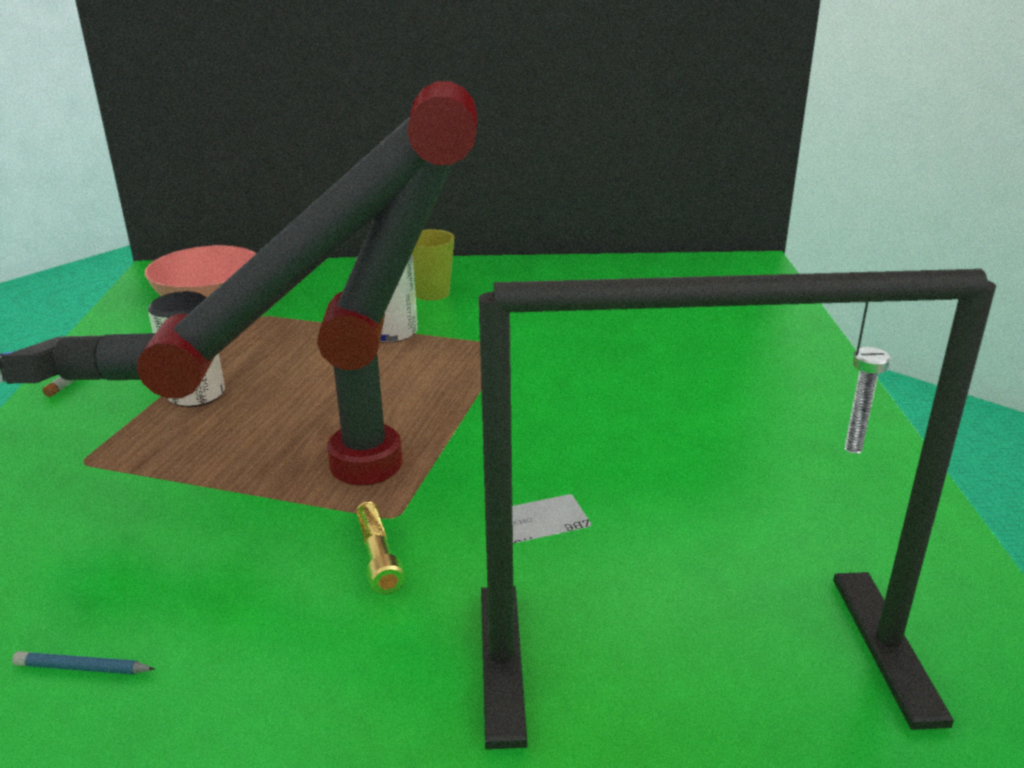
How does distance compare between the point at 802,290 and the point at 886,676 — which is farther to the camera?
the point at 886,676

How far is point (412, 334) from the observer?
1.23 meters

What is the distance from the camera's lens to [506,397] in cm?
60.0

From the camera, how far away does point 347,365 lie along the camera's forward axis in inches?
34.46

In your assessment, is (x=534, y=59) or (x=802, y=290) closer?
(x=802, y=290)

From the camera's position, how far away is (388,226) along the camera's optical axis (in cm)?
82.1

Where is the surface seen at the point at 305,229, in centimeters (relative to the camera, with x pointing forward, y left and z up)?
(80.7, 18.0, 13.5)

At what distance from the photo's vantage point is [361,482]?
933 mm

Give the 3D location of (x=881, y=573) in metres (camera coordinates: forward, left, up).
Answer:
(0.816, -0.326, -0.167)

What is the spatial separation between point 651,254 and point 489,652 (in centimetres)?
91.3

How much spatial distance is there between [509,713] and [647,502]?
0.990 feet

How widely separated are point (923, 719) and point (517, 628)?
305mm

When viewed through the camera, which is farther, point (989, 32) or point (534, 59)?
point (989, 32)

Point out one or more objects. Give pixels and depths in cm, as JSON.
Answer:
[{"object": "pen", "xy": [79, 663], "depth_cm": 72.1}]

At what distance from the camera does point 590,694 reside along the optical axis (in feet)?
2.30

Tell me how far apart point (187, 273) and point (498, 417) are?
92.5 centimetres

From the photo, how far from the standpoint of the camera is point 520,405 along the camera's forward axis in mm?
1078

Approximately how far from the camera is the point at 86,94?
12.317ft
